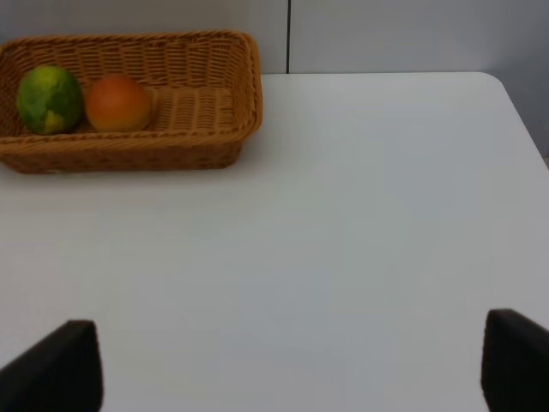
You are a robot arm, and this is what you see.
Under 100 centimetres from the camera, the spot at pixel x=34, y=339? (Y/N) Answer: Y
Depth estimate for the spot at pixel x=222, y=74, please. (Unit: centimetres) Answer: ~63.6 centimetres
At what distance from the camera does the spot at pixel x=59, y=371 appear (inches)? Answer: ~3.9 inches
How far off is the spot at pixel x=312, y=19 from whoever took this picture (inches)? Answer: ~24.4 inches
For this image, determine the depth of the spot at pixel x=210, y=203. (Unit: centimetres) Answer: ~51.3 centimetres
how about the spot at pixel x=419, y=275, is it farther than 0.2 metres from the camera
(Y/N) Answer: Y
